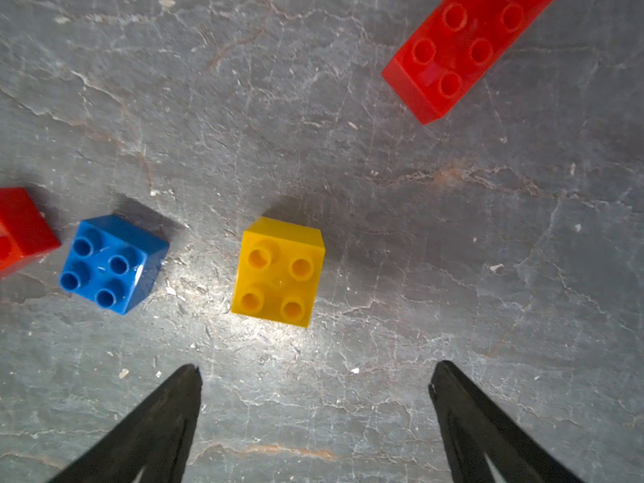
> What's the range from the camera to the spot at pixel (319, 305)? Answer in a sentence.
I'd say 149 mm.
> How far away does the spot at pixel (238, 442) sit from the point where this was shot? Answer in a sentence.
The depth is 164 mm.
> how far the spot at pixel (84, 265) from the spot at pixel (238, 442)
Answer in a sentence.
My estimate is 125 mm.
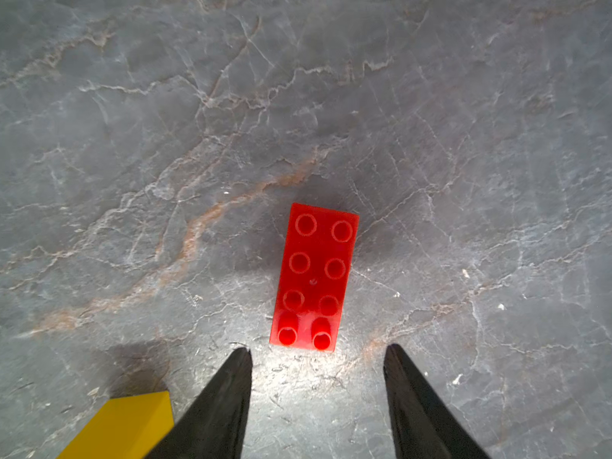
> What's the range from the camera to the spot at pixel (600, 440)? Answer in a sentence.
I'd say 160 mm.
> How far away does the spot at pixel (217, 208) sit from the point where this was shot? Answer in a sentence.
The depth is 134 mm.
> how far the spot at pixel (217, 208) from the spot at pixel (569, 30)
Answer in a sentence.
My estimate is 207 mm.
